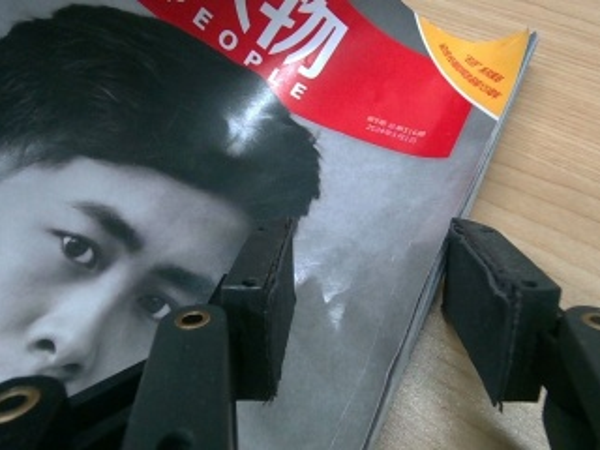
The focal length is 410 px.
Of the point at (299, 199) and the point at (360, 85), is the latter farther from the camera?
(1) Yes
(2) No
(1) Yes
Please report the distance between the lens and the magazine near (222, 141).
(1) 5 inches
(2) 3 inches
(1) 5 inches
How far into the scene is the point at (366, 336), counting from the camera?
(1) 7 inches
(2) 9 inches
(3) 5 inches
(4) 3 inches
(4) 3 inches
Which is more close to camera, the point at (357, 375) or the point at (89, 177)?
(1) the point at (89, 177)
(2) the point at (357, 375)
(2) the point at (357, 375)
